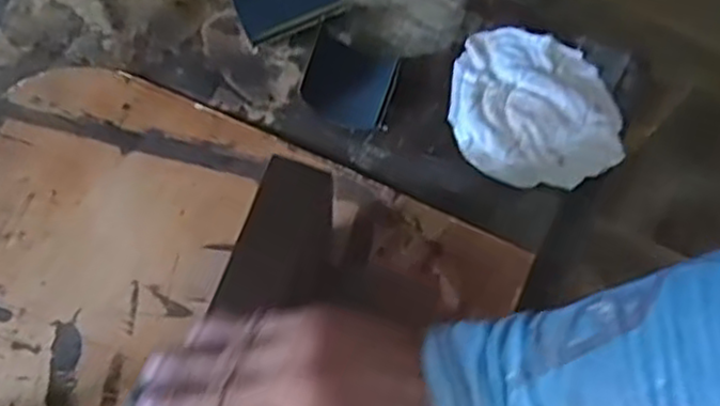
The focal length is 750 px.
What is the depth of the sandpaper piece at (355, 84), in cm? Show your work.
Edge pixels: (306, 65), (391, 96)
Physical span: about 9.1 cm
Span in pixels = sqrt((391 - 306)^2 + (96 - 65)^2) = 90 px
Distance = focal length * physical span / span in pixels = 750 * 9.1 / 90 = 75.8 cm
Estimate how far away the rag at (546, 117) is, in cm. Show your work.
Edge pixels: (447, 116), (622, 117)
Physical span: about 17.5 cm
Span in pixels = sqrt((622 - 447)^2 + (117 - 116)^2) = 175 px
Distance = focal length * physical span / span in pixels = 750 * 17.5 / 175 = 75.0 cm
